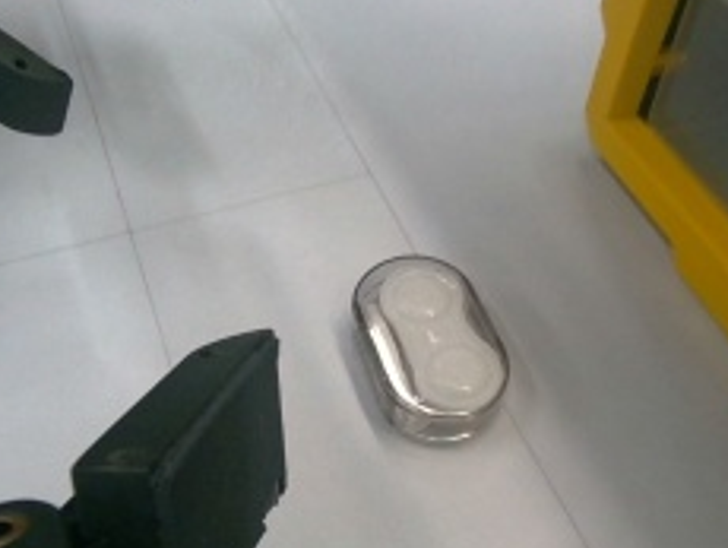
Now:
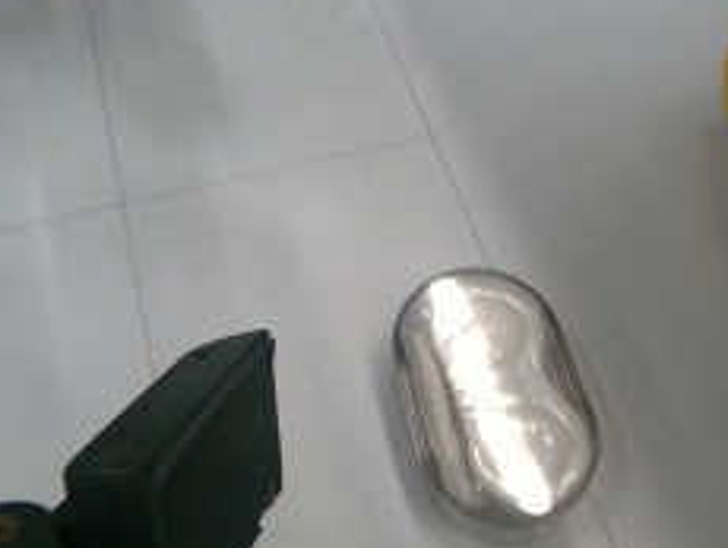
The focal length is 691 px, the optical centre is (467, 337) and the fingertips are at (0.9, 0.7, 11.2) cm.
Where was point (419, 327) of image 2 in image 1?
[371, 301]
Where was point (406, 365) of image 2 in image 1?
[364, 326]
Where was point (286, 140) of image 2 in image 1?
[257, 180]
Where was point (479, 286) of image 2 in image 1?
[414, 268]
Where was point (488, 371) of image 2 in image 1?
[425, 325]
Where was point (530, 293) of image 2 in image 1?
[452, 270]
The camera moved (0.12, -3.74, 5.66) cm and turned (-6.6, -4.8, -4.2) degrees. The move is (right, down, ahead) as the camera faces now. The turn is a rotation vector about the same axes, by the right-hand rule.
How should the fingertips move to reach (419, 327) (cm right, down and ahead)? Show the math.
In image 1: (371, 301)
Lens distortion: small
With the camera's turn undone = (371, 301) rotated by (6.6, 4.8, 4.2) degrees = (434, 216)
Shift in y = 216 − 327 = -111 px
Pixels from centre = 216 − 337 = -121 px
Depth = (focal length × move down − pixels from centre × move ahead) ÷ shift = (691 × (-3.74) − (-121) × 5.66) ÷ (-111) = (-2584.34 − (-684.86)) ÷ (-111) = -1899.48 ÷ (-111) = 17.1 cm
Right of the camera = (x − centre x) × depth ÷ focal length = (419 − 467) × 17.1 ÷ 691 = -1.2 cm
Down from the camera = (y − centre y) × depth ÷ focal length = (327 − 337) × 17.1 ÷ 691 = -0.2 cm
Offset = (right, down, depth) − fingertips = (-1.2, -0.2, 17.1) − (0.9, 0.7, 11.2) = (-2.1, -0.9, 5.9) cm
If I closed now, would that point be between the fingertips? no
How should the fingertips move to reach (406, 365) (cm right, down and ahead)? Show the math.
In image 1: (364, 326)
Lens distortion: small
With the camera's turn undone = (364, 326) rotated by (6.6, 4.8, 4.2) degrees = (426, 241)
Shift in y = 241 − 365 = -124 px
Pixels from centre = 241 − 337 = -96 px
Depth = (focal length × move down − pixels from centre × move ahead) ÷ shift = (691 × (-3.74) − (-96) × 5.66) ÷ (-124) = (-2584.34 − (-543.36)) ÷ (-124) = -2040.98 ÷ (-124) = 16.5 cm
Right of the camera = (x − centre x) × depth ÷ focal length = (406 − 467) × 16.5 ÷ 691 = -1.5 cm
Down from the camera = (y − centre y) × depth ÷ focal length = (365 − 337) × 16.5 ÷ 691 = 0.7 cm
Offset = (right, down, depth) − fingertips = (-1.5, 0.7, 16.5) − (0.9, 0.7, 11.2) = (-2.4, 0.0, 5.3) cm
If I closed now, would that point be between the fingertips? no
